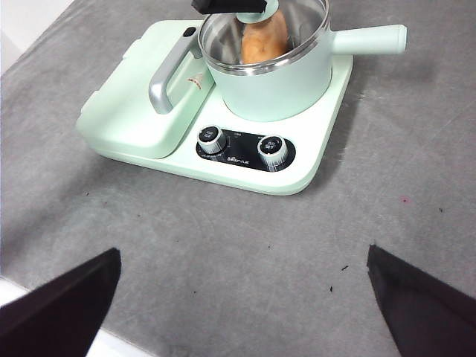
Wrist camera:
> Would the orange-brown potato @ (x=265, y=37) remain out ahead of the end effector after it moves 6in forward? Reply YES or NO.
YES
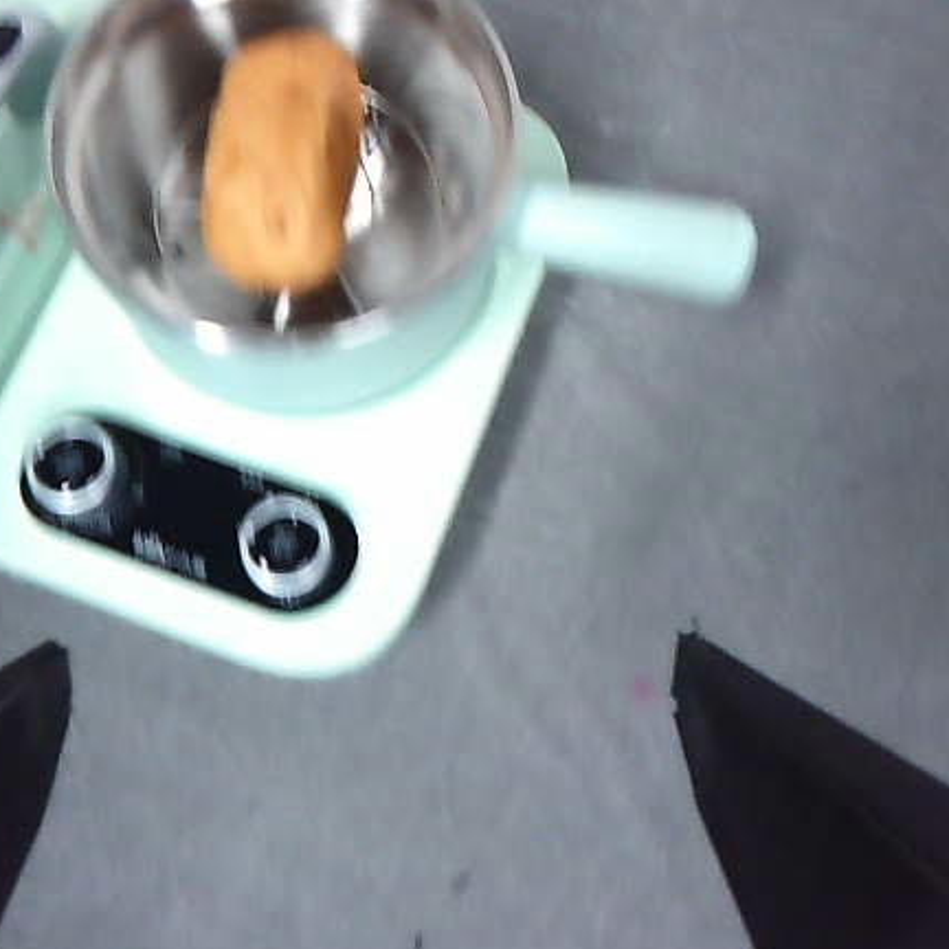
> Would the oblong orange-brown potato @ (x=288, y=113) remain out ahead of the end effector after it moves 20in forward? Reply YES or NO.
NO
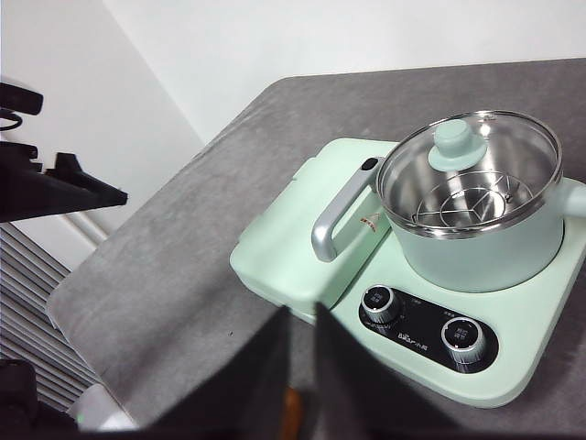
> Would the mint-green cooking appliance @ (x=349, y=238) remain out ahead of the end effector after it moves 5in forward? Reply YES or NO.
YES
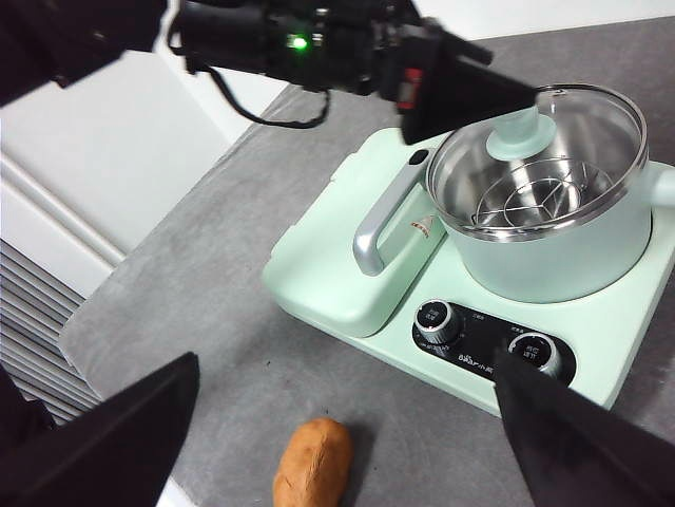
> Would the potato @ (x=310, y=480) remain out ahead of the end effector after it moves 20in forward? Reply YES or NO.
NO
